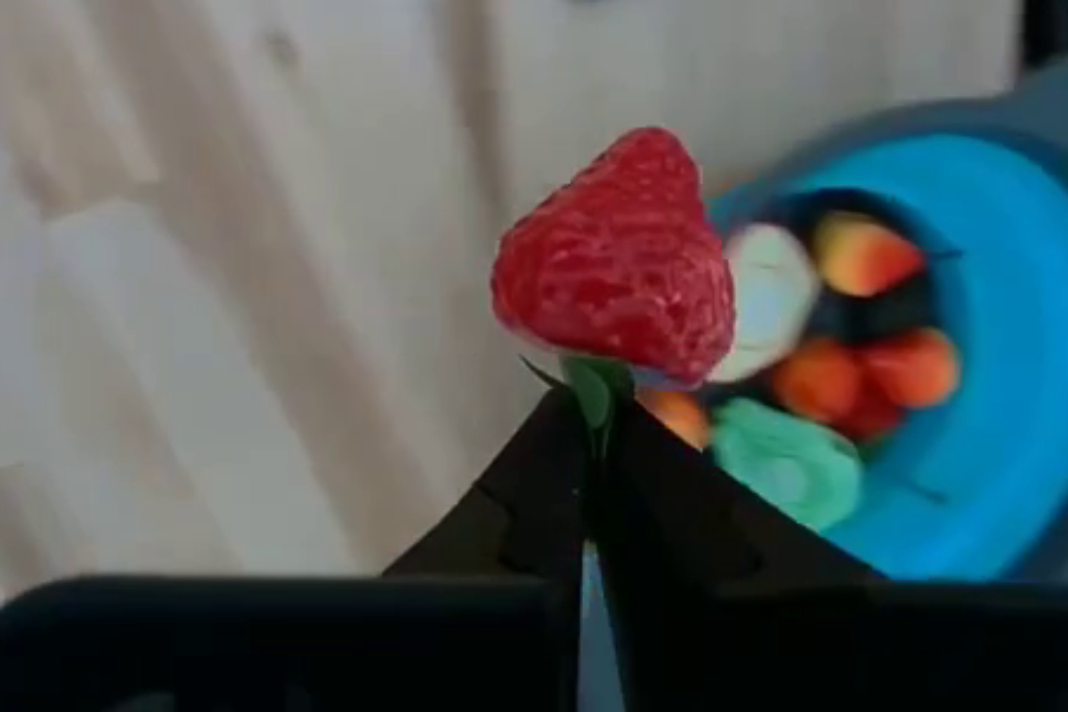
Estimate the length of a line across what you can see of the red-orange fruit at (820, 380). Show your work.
Physical span ≈ 3.3 cm
Endpoints: (788, 408), (851, 356)
Apparent span = sqrt((851 - 788)^2 + (408 - 356)^2) = 82 px
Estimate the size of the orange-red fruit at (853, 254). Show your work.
Physical span ≈ 3.4 cm
Endpoints: (816, 234), (899, 280)
Apparent span = sqrt((899 - 816)^2 + (280 - 234)^2) = 95 px
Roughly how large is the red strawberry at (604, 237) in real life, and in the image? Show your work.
Physical span ≈ 2.7 cm
Endpoints: (526, 216), (726, 271)
Apparent span = sqrt((726 - 526)^2 + (271 - 216)^2) = 207 px
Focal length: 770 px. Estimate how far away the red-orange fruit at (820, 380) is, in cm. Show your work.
Distance = focal length * physical span / apparent span = 770 * 3.3 / 82 = 31.0 cm
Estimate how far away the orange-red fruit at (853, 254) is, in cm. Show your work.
Distance = focal length * physical span / apparent span = 770 * 3.4 / 95 = 27.6 cm
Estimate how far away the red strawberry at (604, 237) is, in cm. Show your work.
Distance = focal length * physical span / apparent span = 770 * 2.7 / 207 = 10.0 cm
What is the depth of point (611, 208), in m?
0.099
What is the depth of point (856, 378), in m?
0.295
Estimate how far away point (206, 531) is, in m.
0.321
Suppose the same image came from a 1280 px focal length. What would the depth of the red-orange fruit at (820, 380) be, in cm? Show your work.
Distance = focal length * physical span / apparent span = 1280 * 3.3 / 82 = 51.5 cm
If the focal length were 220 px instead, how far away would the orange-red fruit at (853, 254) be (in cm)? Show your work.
Distance = focal length * physical span / apparent span = 220 * 3.4 / 95 = 7.9 cm
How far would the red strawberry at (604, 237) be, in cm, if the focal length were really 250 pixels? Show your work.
Distance = focal length * physical span / apparent span = 250 * 2.7 / 207 = 3.3 cm
